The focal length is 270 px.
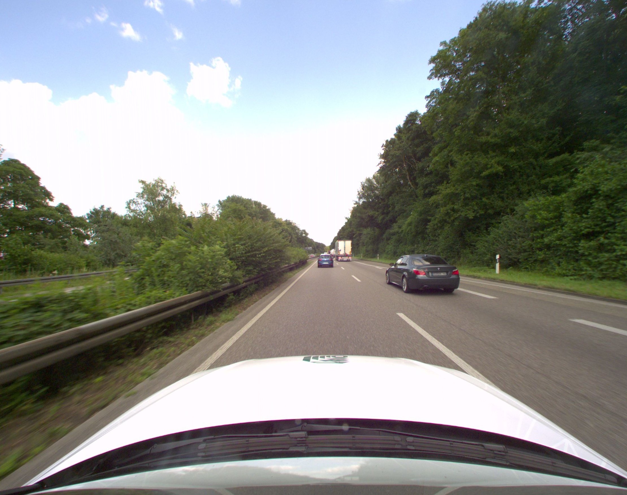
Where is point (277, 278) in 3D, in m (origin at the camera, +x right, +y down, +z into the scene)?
(-2.18, 1.88, 16.82)

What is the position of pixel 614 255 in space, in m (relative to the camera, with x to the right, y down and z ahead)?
(11.70, 0.33, 10.30)

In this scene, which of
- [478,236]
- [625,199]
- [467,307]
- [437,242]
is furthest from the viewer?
[437,242]

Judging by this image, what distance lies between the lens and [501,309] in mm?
6904

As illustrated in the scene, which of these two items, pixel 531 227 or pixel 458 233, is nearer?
pixel 531 227

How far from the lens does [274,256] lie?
11.6m

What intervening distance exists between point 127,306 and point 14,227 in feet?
125

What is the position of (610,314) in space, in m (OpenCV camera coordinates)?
(6.91, 1.54, 6.14)

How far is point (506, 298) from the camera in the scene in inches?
337

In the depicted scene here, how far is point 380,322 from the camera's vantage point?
5.95m

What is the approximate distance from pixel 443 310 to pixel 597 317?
3.15 meters

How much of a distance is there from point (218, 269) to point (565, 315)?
8.27m

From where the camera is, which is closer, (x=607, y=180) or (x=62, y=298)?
(x=62, y=298)

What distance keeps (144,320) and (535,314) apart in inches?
323

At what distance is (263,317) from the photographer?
6684 mm

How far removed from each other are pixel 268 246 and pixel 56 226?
36.8m

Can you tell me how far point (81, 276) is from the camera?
16.0 ft

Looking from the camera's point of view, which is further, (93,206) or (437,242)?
(93,206)

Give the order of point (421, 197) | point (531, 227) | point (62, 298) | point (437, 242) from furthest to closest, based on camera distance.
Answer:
point (421, 197) → point (437, 242) → point (531, 227) → point (62, 298)

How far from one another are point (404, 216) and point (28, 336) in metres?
41.6

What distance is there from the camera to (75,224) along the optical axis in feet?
117

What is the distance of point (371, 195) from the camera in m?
56.2

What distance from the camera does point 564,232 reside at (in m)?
12.4
